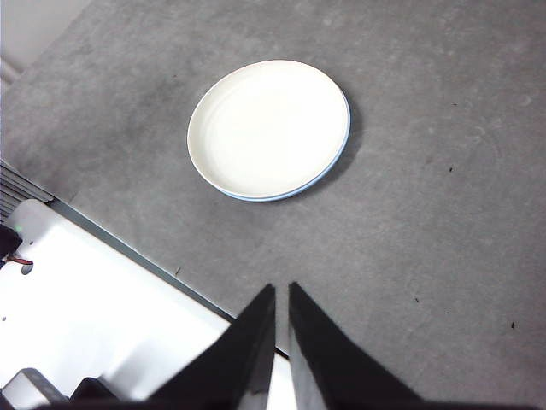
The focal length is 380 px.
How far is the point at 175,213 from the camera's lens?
495 millimetres

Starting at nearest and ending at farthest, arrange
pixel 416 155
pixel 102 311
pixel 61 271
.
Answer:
pixel 416 155
pixel 102 311
pixel 61 271

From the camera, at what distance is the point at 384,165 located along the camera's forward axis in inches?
17.24

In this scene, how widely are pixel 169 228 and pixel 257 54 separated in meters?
0.291

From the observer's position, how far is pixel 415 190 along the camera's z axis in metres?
0.415

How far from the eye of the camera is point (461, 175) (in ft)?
1.337

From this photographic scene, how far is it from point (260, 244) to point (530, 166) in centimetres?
29.5

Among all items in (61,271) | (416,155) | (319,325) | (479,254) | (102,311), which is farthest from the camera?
(61,271)

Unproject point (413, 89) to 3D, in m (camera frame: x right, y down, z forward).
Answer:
(0.173, -0.142, 0.470)

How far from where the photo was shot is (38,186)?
58.8 cm

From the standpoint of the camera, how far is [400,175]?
427 millimetres

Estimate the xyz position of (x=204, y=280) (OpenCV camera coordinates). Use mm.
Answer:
(-78, 87, 442)

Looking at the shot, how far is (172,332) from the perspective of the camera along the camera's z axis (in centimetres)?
42.4

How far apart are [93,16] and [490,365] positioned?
0.839 m

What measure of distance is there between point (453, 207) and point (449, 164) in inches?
2.01

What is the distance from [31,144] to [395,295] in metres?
0.602

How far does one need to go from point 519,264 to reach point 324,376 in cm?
35.9

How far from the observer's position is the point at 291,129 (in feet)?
1.592

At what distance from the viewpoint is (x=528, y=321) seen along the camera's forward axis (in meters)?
0.335

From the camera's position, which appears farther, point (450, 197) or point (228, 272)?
point (228, 272)

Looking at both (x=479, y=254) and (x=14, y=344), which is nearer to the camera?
(x=479, y=254)

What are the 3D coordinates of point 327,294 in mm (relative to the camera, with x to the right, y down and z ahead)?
(56, 92, 396)

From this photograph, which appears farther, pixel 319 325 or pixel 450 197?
pixel 450 197
